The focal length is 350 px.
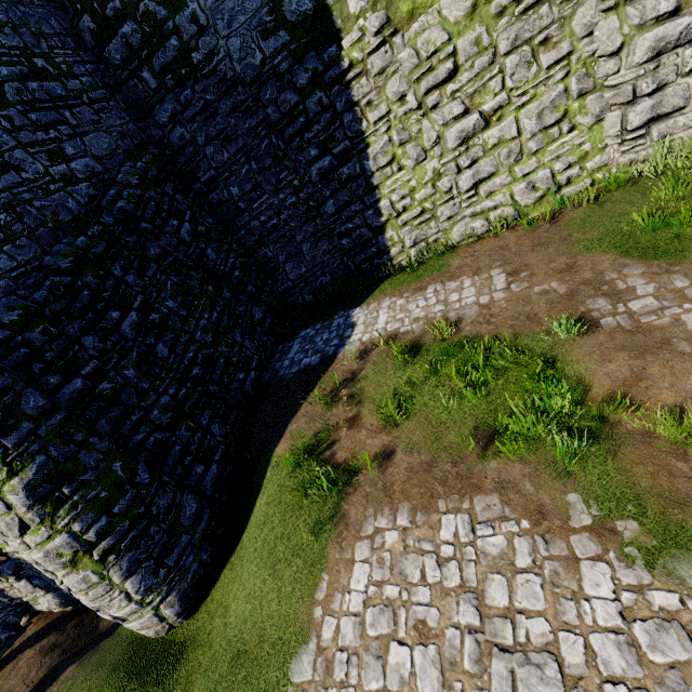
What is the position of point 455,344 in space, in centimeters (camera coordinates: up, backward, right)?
(3, -670, 213)

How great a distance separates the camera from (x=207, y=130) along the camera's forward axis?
961 centimetres

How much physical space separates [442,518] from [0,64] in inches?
472

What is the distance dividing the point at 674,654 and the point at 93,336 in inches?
357

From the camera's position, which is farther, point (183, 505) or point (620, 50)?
point (620, 50)

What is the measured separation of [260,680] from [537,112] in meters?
11.6

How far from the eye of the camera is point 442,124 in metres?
8.41

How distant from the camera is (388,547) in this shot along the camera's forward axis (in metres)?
4.83

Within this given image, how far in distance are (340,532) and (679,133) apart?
1057cm

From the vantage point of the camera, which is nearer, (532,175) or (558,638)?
(558,638)

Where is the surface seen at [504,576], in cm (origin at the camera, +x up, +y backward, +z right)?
(-263, -394, 180)

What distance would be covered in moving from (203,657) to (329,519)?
2.88m

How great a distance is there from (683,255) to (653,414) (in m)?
3.09

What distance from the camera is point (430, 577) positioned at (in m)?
4.30

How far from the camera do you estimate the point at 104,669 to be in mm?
5941

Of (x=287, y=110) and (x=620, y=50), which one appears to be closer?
(x=620, y=50)

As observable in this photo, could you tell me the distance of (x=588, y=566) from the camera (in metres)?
3.66

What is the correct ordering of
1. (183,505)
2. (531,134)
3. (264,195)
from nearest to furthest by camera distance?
(183,505), (531,134), (264,195)

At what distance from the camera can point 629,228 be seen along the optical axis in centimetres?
661

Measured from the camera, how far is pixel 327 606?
4707mm

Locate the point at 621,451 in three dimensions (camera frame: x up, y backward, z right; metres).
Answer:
(-1.31, -4.29, 3.41)

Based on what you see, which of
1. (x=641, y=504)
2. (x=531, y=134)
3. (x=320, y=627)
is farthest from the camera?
(x=531, y=134)

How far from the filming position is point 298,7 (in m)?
7.96
